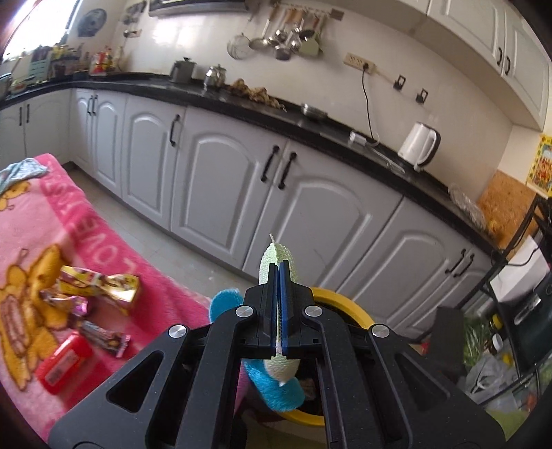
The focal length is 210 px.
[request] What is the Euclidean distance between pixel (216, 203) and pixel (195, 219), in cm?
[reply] Estimated: 15.2 centimeters.
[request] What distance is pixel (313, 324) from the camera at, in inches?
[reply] Roughly 2.9 inches.
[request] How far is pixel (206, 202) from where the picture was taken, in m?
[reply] 0.798 meters or so.
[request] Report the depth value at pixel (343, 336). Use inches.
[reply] Depth: 2.5 inches.
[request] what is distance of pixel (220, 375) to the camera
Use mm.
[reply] The depth is 48 millimeters.
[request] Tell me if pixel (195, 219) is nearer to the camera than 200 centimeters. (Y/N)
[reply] Y
